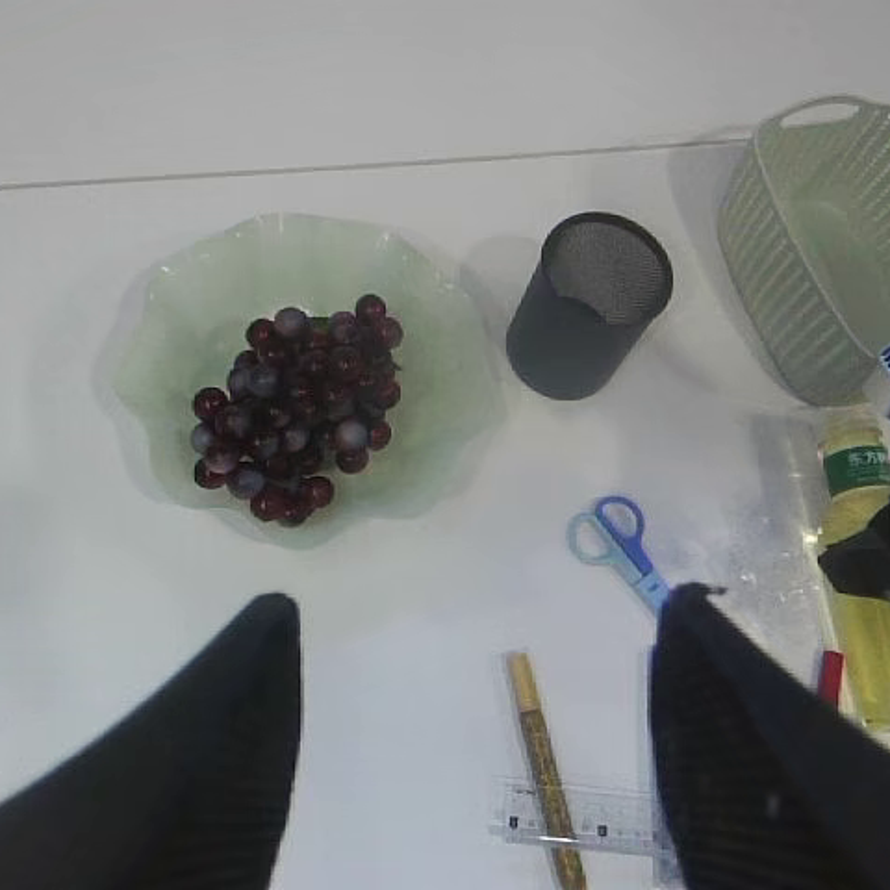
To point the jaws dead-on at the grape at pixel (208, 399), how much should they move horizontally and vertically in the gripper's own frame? Move 5.5 inches left and 3.8 inches down.
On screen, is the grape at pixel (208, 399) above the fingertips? Yes.
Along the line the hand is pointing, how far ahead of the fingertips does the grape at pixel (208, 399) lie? Close to 14.0 inches.
